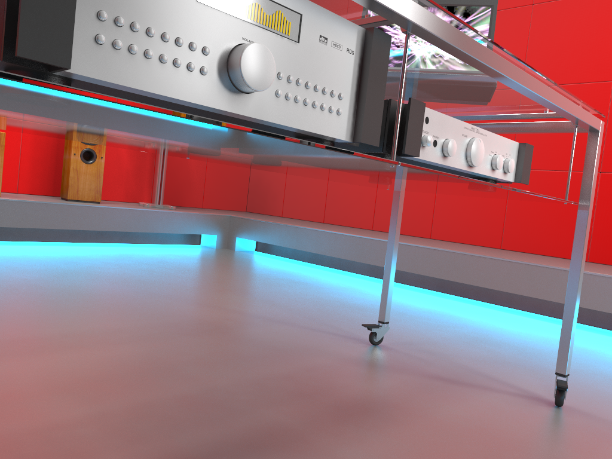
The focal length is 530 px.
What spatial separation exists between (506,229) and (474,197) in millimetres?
300

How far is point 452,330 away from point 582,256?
2.62ft

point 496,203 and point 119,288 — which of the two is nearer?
point 119,288

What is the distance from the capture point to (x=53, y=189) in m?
3.75

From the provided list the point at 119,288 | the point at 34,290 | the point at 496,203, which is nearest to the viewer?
the point at 34,290

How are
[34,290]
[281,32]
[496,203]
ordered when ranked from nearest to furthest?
[281,32] → [34,290] → [496,203]

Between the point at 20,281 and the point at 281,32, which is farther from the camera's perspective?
the point at 20,281

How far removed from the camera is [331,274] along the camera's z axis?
3137 mm

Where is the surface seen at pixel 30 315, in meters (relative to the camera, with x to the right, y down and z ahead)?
(-0.80, 0.25, 1.54)

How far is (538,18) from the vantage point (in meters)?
3.19

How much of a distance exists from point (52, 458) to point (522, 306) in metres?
2.31

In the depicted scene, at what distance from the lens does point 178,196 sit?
4.49 metres

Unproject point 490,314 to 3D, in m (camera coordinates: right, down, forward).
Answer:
(0.83, 0.38, 2.38)

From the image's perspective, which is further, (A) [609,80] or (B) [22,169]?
(B) [22,169]

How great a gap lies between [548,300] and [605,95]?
134cm

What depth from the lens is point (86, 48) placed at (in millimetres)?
421

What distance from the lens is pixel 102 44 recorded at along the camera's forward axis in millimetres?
430

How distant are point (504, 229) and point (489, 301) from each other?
0.74 m

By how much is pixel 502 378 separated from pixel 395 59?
0.93m

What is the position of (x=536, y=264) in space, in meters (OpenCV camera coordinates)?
(1.03, 0.16, 2.36)

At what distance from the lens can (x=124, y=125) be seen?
22.4 inches

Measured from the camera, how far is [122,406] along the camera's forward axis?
0.98 metres

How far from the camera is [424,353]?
1594mm
